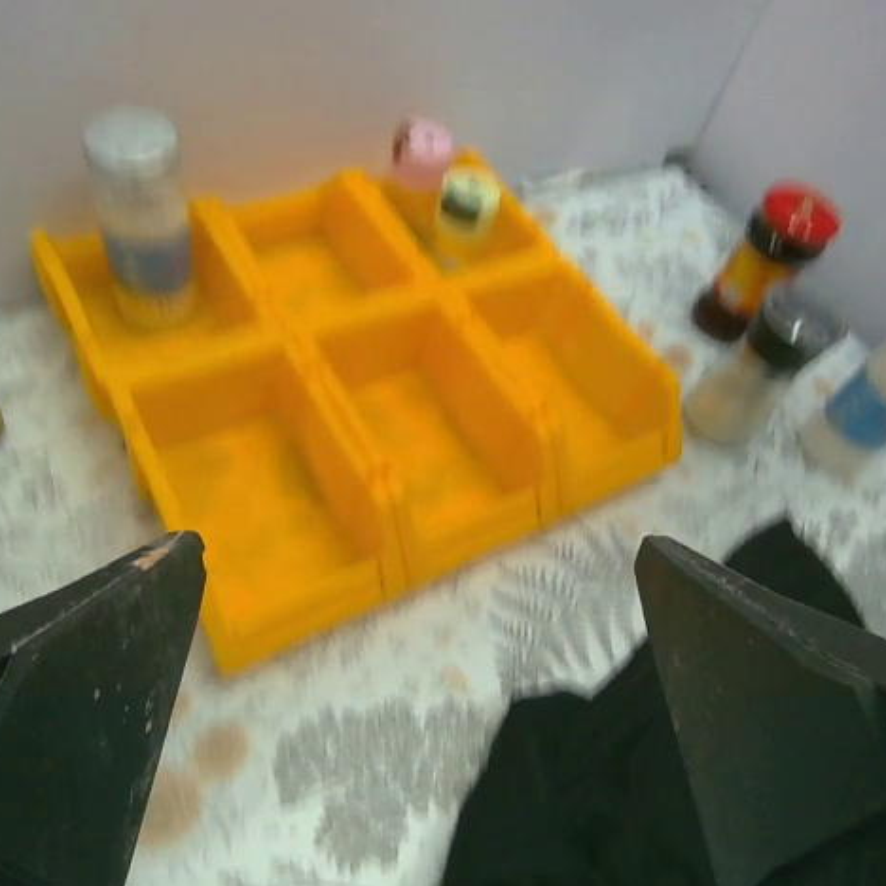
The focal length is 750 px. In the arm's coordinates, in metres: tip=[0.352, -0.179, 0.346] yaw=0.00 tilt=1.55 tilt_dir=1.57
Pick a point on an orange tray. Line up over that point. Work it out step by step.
Orange tray: pixel (358, 360)
Where the gripper would land: (300, 856)
Gap right in the image: about 0.002 m
Gap up in the image: about 0.314 m
Image right, in the arm's axes = (cos(yaw), sin(yaw)) = (cos(0.00), sin(0.00)) = (1.000, 0.000)
Image up, in the arm's axes = (-sin(yaw), cos(yaw)) = (0.000, 1.000)
Move = gap right * image right + gap up * image up = 0.002 * (1.000, 0.000) + 0.314 * (0.000, 1.000) = (0.002, 0.314) m
New position = tip + move = (0.352, -0.179) + (0.002, 0.314) = (0.354, 0.135) m
Distance to move = sqrt(0.002^2 + 0.314^2) = 0.314 m
Lined up already (within 0.02 m)? 0.314 >= 0.02, so no
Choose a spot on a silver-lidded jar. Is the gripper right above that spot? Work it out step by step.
Silver-lidded jar: pixel (131, 142)
Where the gripper would land: (300, 856)
Gap right in the image: about -0.158 m
Gap up in the image: about 0.356 m
Image right, in the arm's axes = (cos(yaw), sin(yaw)) = (cos(0.00), sin(0.00)) = (1.000, 0.000)
Image up, in the arm's axes = (-sin(yaw), cos(yaw)) = (0.000, 1.000)
Move = gap right * image right + gap up * image up = -0.158 * (1.000, 0.000) + 0.356 * (0.000, 1.000) = (-0.158, 0.356) m
New position = tip + move = (0.352, -0.179) + (-0.158, 0.356) = (0.194, 0.177) m
Distance to move = sqrt((-0.158)^2 + 0.356^2) = 0.389 m
Lined up (within 0.02 m)? 0.389 >= 0.02, so no
